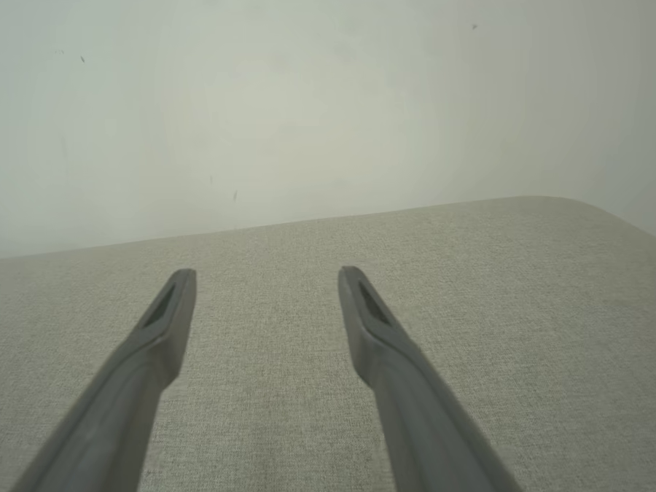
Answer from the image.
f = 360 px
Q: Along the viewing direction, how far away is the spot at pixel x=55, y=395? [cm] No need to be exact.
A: 22cm
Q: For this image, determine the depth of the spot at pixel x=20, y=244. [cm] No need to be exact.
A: 62cm
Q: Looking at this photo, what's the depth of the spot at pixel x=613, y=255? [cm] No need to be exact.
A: 34cm
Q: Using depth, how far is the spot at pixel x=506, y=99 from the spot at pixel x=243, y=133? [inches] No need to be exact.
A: 16in
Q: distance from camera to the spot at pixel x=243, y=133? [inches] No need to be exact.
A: 23in
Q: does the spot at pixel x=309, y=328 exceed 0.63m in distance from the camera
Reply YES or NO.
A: NO
